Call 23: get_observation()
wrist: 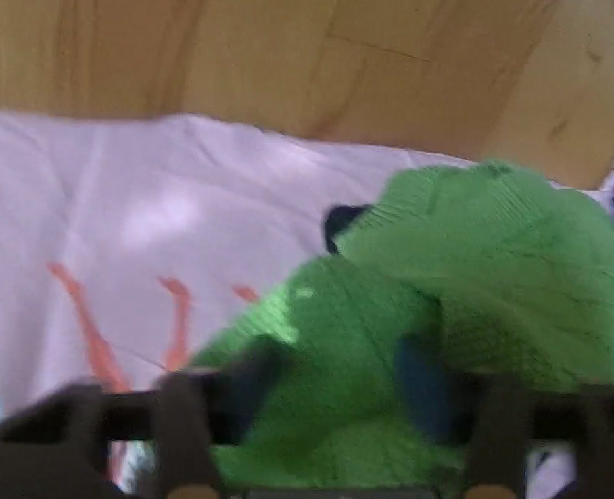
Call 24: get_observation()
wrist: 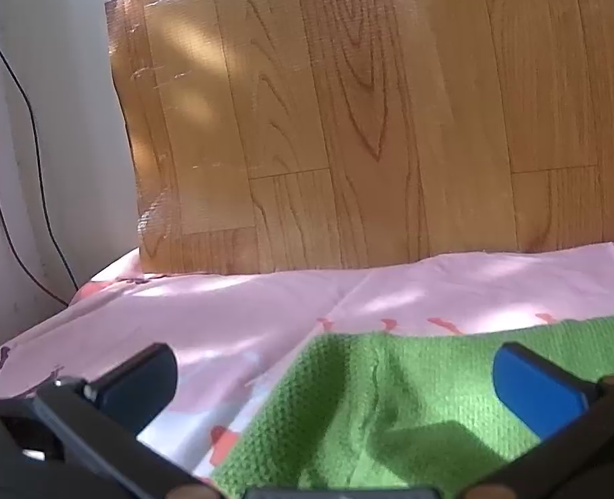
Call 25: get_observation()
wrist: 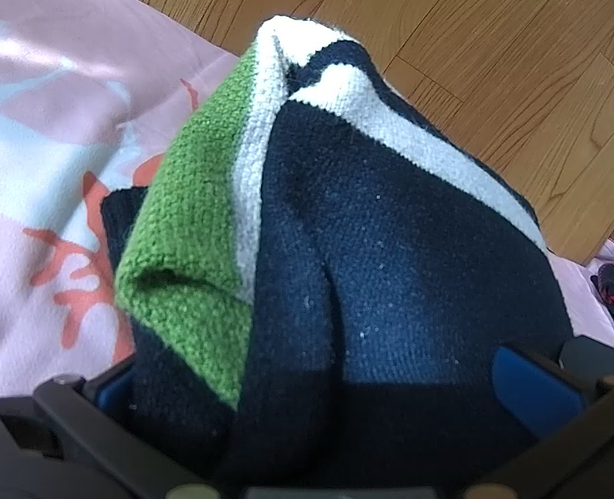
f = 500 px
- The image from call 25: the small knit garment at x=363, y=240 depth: 12.8 cm.
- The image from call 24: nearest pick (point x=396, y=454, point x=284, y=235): Point x=396, y=454.
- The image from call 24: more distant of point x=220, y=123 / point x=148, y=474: Point x=220, y=123.
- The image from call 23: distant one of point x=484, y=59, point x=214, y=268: Point x=484, y=59.
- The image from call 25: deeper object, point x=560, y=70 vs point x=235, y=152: Point x=560, y=70.
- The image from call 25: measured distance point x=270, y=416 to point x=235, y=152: 6.5 cm.
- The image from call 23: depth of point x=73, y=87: 30.6 cm.
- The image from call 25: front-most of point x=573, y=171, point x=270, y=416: Point x=270, y=416.
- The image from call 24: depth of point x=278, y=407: 20.8 cm.
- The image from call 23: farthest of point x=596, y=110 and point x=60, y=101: Point x=596, y=110.
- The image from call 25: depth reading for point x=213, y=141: 12.6 cm.
